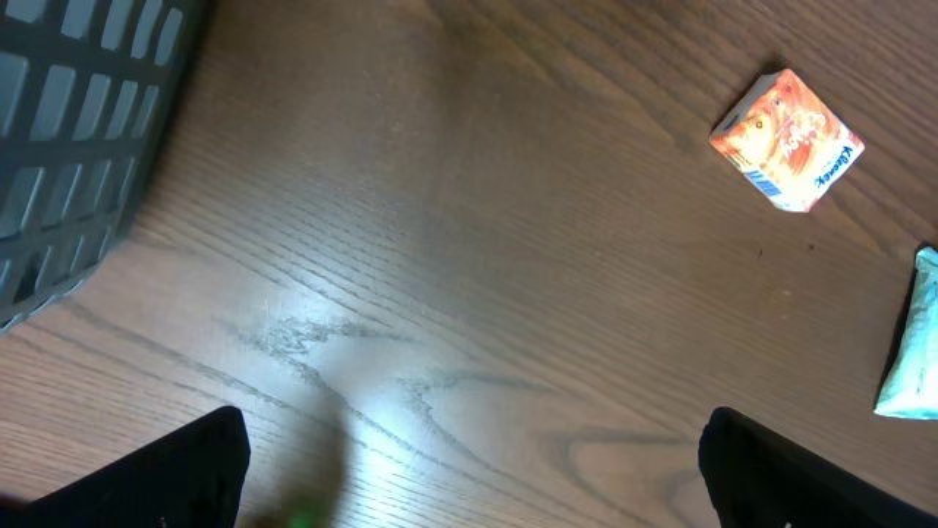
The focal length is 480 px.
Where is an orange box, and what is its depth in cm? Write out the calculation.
Location: (783, 138)
Endpoints: (742, 98), (831, 183)
Span in the image = √((831 − 742)² + (183 − 98)²) = 123 px
Real span ≈ 7.4 cm
Distance = focal length × real span / span in the image = 480 × 7.4 / 123 = 28.9 cm
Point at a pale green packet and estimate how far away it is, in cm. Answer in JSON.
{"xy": [906, 402], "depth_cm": 36.9}
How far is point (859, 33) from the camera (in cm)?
30.0
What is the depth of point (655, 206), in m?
0.309
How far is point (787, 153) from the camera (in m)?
0.280
